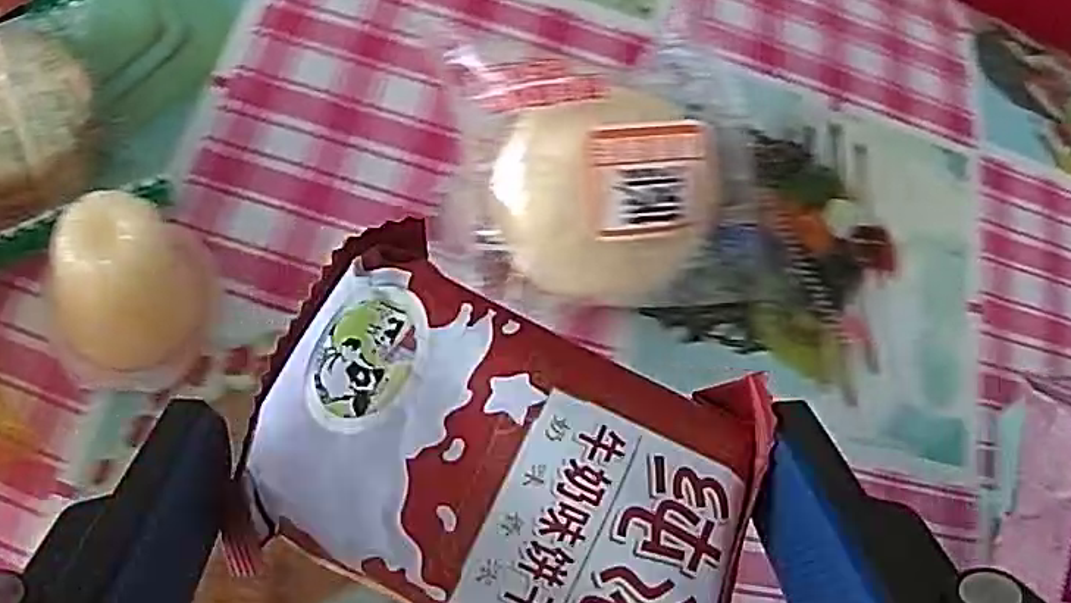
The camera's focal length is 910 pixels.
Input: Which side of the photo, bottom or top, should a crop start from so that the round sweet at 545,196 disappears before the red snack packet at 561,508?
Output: top
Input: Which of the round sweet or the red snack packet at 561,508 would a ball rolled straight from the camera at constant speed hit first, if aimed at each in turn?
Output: the red snack packet
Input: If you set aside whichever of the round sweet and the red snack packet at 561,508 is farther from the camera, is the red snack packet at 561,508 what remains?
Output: yes
